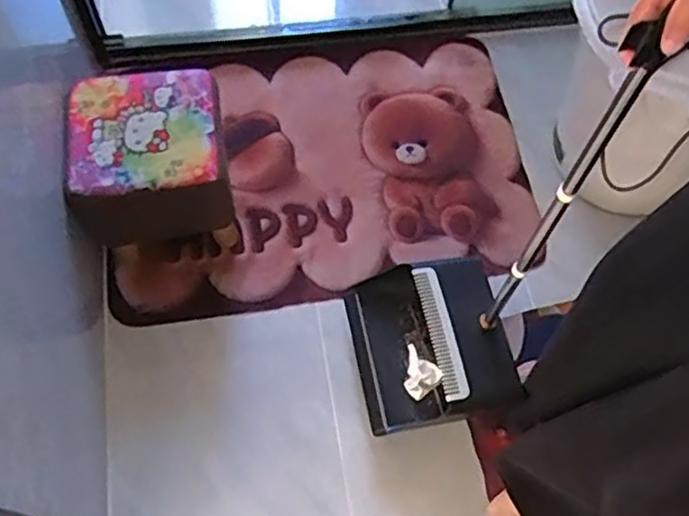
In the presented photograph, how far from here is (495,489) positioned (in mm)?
1134

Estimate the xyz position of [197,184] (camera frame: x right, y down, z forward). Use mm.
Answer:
(-242, -121, 1128)

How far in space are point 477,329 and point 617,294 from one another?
0.377 m

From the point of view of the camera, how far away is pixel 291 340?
126.3cm

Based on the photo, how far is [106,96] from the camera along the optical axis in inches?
47.00

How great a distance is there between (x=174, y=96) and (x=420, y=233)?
1.724 feet

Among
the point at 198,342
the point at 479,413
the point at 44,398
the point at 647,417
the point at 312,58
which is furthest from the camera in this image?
the point at 312,58

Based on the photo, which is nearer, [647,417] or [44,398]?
[647,417]

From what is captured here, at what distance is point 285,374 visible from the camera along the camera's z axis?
1.242 m

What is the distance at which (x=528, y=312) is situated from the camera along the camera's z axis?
129.5 centimetres

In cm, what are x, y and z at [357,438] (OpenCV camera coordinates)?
(2.2, 30.1, 114.1)

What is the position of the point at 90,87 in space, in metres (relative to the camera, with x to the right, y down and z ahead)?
(-0.443, -0.298, 1.198)

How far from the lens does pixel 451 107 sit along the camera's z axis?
152.2 cm

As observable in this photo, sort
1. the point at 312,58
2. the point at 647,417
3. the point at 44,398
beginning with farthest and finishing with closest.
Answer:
1. the point at 312,58
2. the point at 44,398
3. the point at 647,417

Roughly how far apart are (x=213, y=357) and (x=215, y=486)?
8.87 inches

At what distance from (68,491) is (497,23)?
142.4 centimetres

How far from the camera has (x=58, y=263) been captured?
1268mm

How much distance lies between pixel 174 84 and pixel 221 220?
0.825ft

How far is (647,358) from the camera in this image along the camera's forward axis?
0.786 m

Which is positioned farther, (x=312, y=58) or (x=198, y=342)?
(x=312, y=58)

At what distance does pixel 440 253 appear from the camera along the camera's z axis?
1323mm

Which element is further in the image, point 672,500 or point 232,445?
point 232,445

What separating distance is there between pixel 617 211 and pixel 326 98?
2.128ft
